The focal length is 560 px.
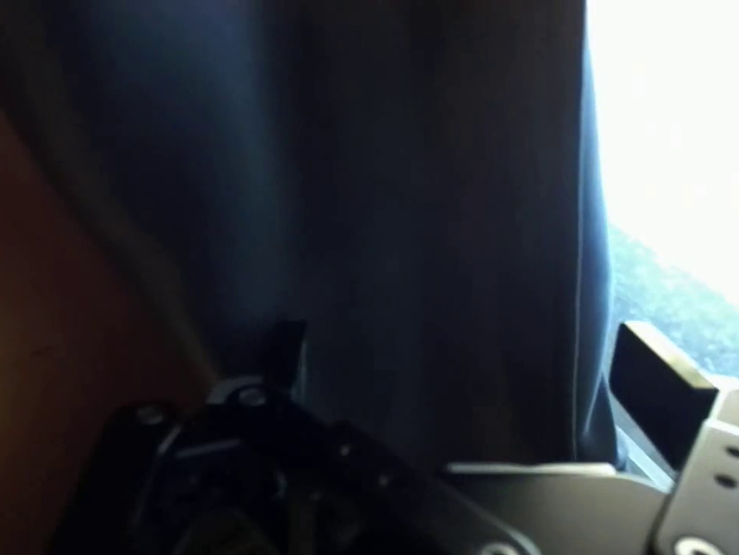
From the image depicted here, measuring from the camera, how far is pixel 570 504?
0.09 metres

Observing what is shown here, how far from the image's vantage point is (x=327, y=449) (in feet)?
0.30

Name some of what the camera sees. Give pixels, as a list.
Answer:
- curtain [426,193]

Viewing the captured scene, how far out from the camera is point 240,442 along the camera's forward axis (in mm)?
109

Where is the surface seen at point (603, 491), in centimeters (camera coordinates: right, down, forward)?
(3.7, 3.4, 9.2)

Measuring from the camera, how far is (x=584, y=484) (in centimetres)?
9.3

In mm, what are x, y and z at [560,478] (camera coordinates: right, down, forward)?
(31, 33, 94)

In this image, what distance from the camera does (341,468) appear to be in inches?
3.39

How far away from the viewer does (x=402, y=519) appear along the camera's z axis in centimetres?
7.5

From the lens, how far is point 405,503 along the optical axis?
7.8 cm

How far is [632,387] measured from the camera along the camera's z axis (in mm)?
152

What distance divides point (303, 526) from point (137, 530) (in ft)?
0.10
